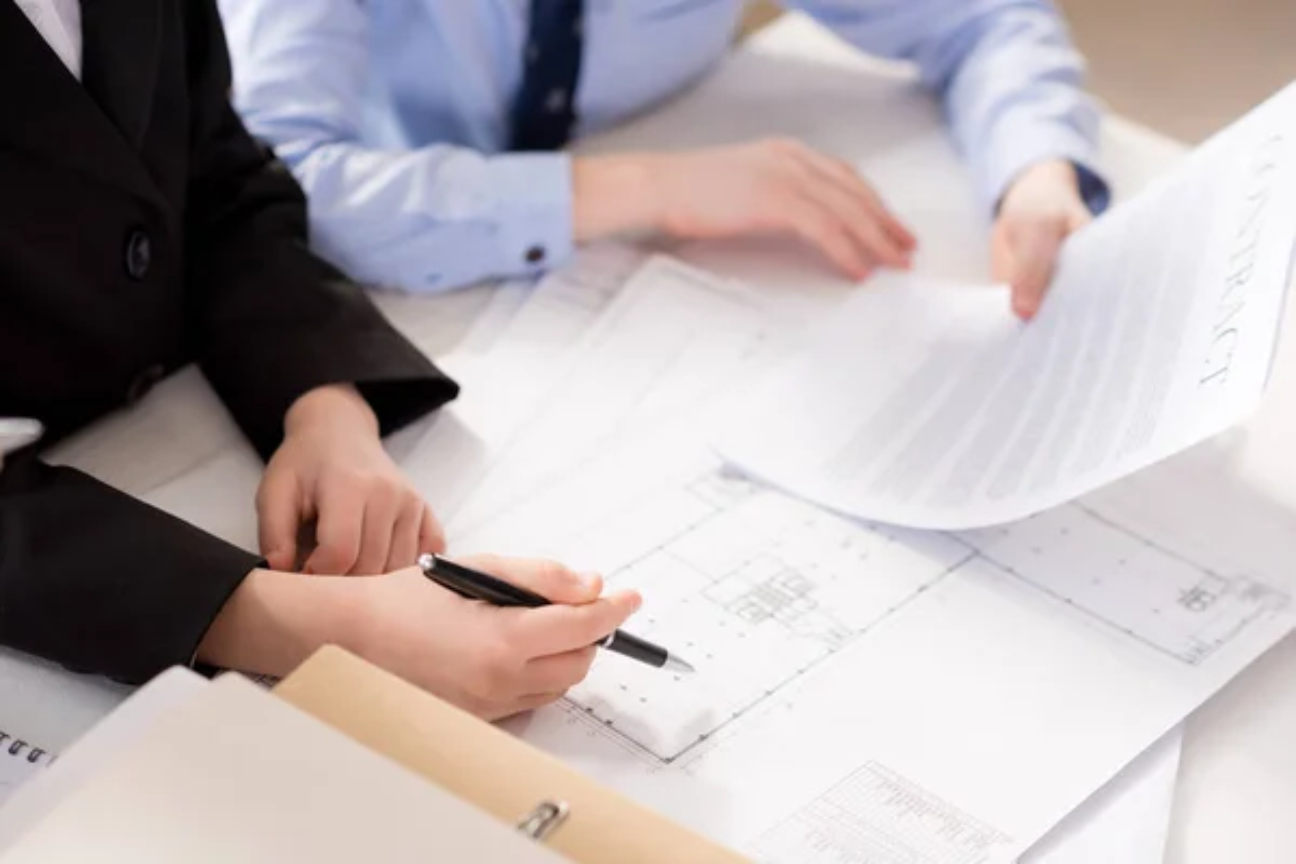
[request] Roughly how far is pixel (510,11) from the black pen at pixel (532,601) in the actual scene (m)?
[reply] 0.51
[request] nearer the camera? pixel (510,11) or the blueprint at pixel (849,631)
[reply] blueprint at pixel (849,631)
[request] How far is the black pen at pixel (532,601) from where the picture was taken (m)?
[reply] 1.17
